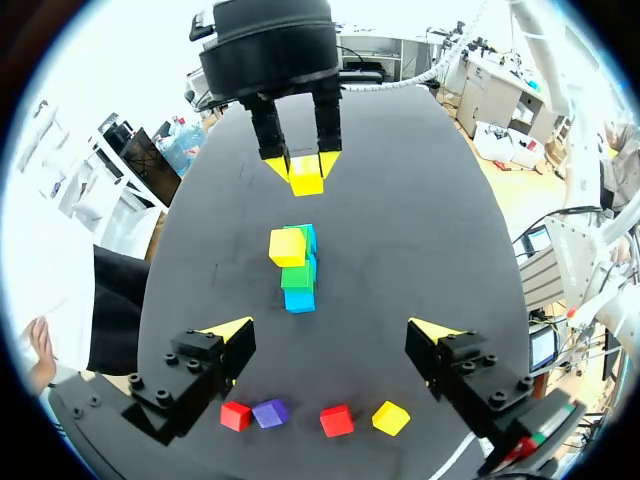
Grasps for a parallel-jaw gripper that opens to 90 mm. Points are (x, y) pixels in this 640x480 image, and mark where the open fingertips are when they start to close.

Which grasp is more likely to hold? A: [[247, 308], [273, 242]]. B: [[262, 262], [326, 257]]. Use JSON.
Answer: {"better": "B", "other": "slips"}

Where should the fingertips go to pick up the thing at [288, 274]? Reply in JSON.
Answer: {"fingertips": [[267, 269], [321, 262]]}

